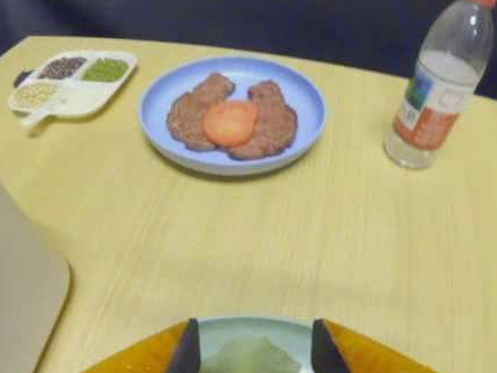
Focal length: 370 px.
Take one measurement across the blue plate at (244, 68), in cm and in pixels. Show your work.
Actual span ≈ 20.9 cm
Edges: (140, 116), (325, 116)
Span in pixels = 325 - 140 = 185 px
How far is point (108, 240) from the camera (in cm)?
29.4
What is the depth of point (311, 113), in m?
0.423
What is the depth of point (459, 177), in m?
0.379
